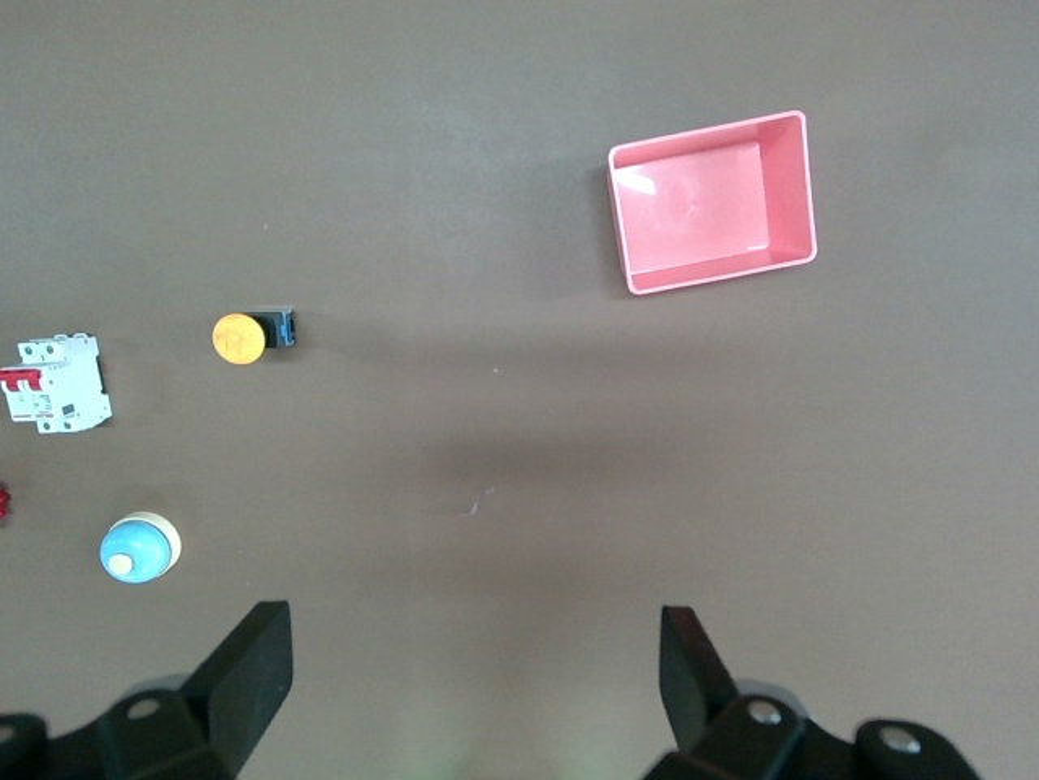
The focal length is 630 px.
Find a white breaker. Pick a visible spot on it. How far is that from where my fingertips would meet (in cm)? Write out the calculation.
Where the fingertips would meet: at (482, 621), depth ≈ 16.4 cm
White breaker: at (57, 384), depth ≈ 50.3 cm
Ahead = object depth - fingertip depth = 50.3 - 16.4 = 33.9 cm
Right of the fingertips ≈ -36.6 cm
Down from the fingertips ≈ -6.6 cm
Distance = √(ahead² + right² + down²) = √(33.9² + (-36.6)² + (-6.6)²) = 50.3 cm
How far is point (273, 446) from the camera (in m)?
0.575
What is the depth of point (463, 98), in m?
0.509
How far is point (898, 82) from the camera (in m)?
0.508
